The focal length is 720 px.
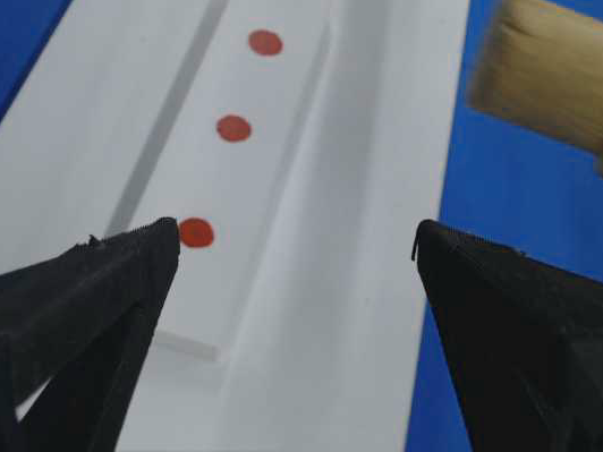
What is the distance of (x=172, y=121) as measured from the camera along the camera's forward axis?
374 millimetres

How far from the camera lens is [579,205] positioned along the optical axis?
39.5 cm

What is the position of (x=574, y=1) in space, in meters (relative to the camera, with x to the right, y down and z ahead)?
(0.182, -0.150, 0.479)

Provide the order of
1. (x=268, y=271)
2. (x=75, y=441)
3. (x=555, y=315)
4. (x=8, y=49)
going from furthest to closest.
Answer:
(x=8, y=49), (x=268, y=271), (x=75, y=441), (x=555, y=315)

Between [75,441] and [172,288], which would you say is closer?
[75,441]

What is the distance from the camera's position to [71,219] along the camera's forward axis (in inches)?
13.24

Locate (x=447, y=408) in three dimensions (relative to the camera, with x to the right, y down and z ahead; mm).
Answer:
(64, 81, 321)

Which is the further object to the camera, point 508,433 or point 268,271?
point 268,271

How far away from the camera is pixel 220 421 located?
0.985 feet

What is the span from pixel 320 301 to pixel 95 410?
0.697ft

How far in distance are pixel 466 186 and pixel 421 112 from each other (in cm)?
5.0

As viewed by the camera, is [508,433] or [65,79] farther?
[65,79]

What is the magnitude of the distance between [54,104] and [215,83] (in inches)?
3.28

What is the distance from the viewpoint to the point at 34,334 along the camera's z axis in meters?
0.096

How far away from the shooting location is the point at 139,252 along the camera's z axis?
0.138m

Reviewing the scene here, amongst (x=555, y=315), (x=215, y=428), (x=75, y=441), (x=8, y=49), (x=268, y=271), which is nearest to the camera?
(x=555, y=315)

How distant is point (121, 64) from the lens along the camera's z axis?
388 mm

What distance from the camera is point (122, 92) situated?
14.89 inches

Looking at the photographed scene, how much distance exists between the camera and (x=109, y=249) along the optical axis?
135mm

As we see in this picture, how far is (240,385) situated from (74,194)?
12.2 cm

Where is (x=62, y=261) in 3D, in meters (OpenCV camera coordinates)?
(-0.042, 0.006, 0.128)

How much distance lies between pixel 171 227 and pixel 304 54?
24.7 cm

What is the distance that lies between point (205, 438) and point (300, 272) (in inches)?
3.49
